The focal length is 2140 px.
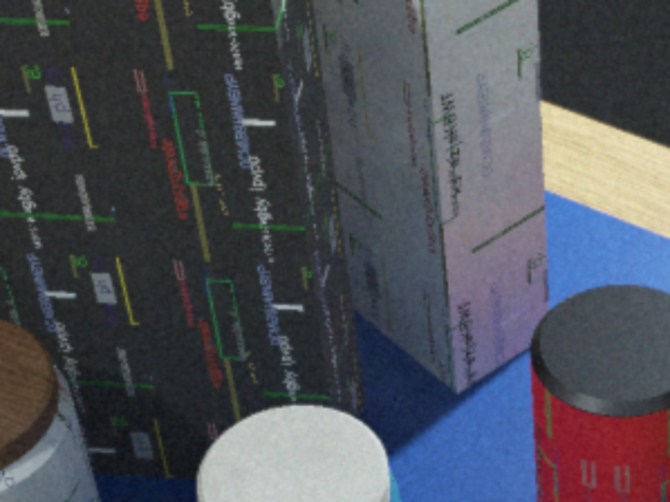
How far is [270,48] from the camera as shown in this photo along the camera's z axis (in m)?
0.785

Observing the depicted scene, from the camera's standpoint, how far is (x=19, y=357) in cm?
84.4

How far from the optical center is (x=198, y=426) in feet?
3.079

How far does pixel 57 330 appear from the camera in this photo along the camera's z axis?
912 mm

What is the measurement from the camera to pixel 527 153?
929 millimetres

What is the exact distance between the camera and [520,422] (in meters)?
0.971

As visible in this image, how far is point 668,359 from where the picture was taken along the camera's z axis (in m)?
0.839
